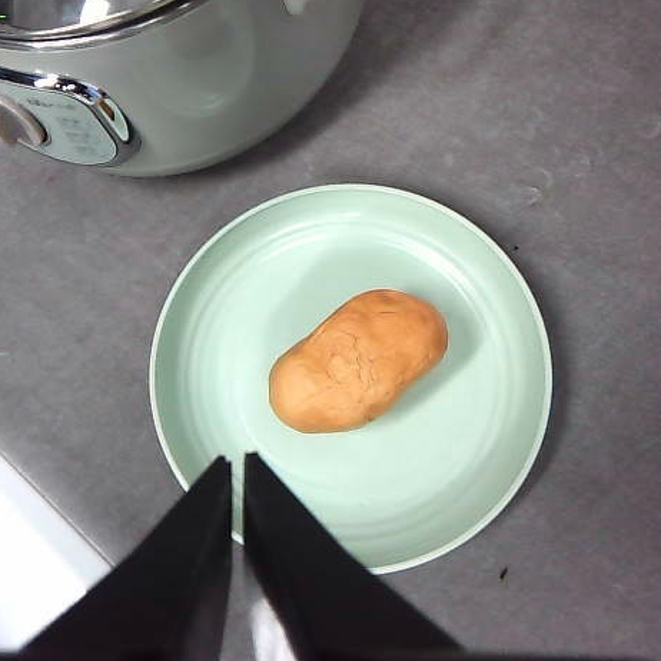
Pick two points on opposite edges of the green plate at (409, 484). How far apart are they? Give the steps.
Physical size ≈ 19.7 cm
Opposite edges: (158, 326), (545, 418)
Size in pixels = sqrt((545 - 158)^2 + (418 - 326)^2) = 398 px
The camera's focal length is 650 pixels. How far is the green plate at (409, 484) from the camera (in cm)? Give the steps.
Distance from the camera = focal length * physical size / size in pixels = 650 * 19.7 / 398 = 32.2 cm
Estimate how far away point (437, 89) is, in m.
0.385
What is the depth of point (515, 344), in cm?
32.4
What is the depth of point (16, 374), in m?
0.394
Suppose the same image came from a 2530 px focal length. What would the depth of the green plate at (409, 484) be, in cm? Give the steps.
Distance from the camera = focal length * physical size / size in pixels = 2530 * 19.7 / 398 = 125.2 cm
